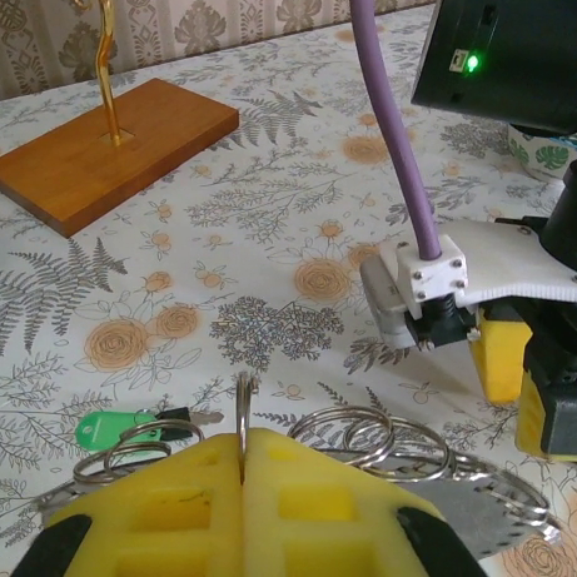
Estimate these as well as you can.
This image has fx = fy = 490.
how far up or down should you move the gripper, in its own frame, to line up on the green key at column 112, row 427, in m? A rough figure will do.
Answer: Move the gripper 0.12 metres down.
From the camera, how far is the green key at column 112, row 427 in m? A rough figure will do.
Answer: Its depth is about 0.27 metres.
